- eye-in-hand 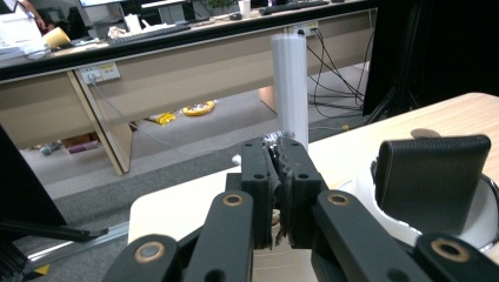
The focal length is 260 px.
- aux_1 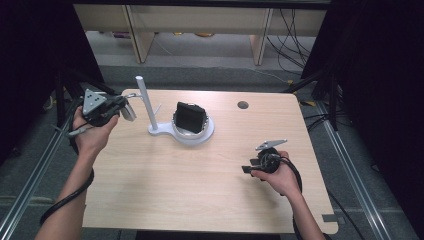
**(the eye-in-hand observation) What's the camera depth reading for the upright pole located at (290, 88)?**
approximately 0.15m

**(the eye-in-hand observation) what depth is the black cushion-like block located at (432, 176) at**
approximately 0.24m

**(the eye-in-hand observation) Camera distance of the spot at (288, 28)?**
approximately 1.38m

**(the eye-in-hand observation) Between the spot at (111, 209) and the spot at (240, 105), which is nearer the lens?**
the spot at (111, 209)

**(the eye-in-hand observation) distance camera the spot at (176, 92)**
approximately 1.34m

